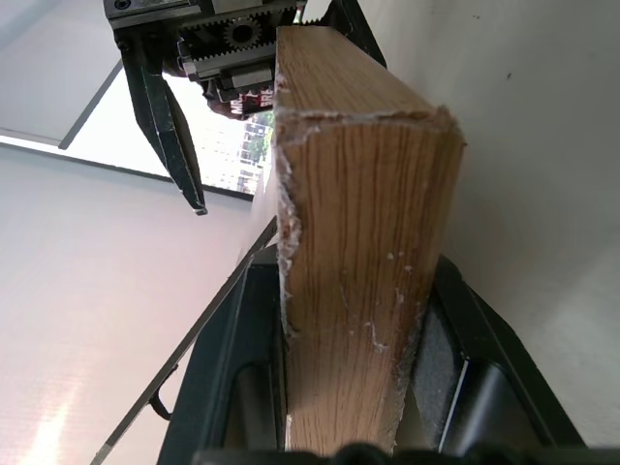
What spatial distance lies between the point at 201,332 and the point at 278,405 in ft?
0.06

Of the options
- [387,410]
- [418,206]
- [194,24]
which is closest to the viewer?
[418,206]

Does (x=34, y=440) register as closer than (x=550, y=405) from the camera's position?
No

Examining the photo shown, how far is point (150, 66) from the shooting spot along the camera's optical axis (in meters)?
0.15

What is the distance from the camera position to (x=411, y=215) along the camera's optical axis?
0.06m

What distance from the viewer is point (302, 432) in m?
0.09

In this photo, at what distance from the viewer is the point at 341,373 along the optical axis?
0.08 m

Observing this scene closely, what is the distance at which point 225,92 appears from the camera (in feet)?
0.55

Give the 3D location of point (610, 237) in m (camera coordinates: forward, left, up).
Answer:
(0.075, -0.059, -0.001)

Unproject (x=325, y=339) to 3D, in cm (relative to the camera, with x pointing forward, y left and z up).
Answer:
(7.2, -0.3, -2.0)

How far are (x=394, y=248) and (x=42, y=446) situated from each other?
2.850ft

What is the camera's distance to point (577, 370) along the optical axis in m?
0.07

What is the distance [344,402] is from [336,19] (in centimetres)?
15.1

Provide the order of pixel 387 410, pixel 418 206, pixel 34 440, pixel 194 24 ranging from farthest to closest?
pixel 34 440
pixel 194 24
pixel 387 410
pixel 418 206

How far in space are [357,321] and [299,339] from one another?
0.01 meters

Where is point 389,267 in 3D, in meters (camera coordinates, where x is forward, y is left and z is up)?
(0.066, -0.014, -0.006)

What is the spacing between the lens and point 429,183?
60 mm

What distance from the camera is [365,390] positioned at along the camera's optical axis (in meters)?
0.08

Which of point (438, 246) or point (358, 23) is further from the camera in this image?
point (358, 23)

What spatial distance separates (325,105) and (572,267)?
0.203 ft

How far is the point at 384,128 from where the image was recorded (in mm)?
57

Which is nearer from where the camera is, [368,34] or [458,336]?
[458,336]

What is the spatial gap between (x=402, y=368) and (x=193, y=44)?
142 mm
